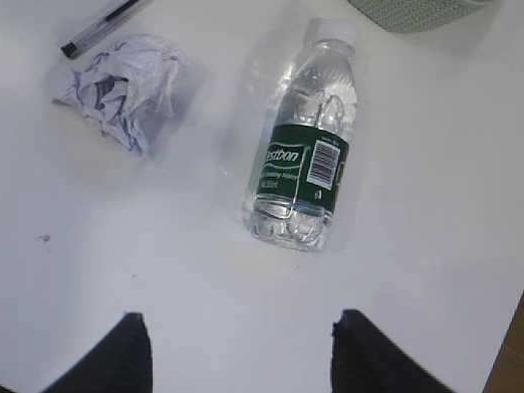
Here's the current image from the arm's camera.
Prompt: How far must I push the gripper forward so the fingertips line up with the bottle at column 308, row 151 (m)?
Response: 0.235 metres

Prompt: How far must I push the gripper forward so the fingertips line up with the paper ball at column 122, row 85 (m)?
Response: 0.230 metres

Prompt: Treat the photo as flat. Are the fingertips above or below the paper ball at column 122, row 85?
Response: below

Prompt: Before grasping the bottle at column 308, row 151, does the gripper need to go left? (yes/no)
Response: no

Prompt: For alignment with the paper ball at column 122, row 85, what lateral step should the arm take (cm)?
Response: left by 7.1 centimetres

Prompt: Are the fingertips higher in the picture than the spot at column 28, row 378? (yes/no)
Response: yes

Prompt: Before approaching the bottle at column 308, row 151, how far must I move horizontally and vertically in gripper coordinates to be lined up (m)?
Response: right by 0.053 metres and down by 0.024 metres

